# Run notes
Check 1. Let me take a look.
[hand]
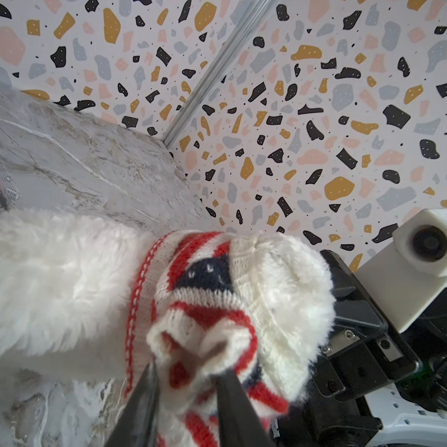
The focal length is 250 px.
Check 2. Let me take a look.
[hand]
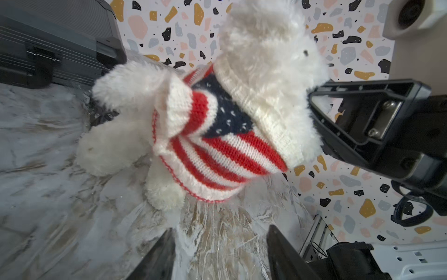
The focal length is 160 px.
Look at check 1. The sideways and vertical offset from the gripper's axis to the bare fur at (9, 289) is 7.2 centimetres left and 2.3 centimetres up.
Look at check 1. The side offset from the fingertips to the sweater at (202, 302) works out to 0.7 centimetres right.
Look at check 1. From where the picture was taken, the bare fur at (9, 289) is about 10.3 centimetres away.
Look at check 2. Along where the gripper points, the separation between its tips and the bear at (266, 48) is 6.5 centimetres.
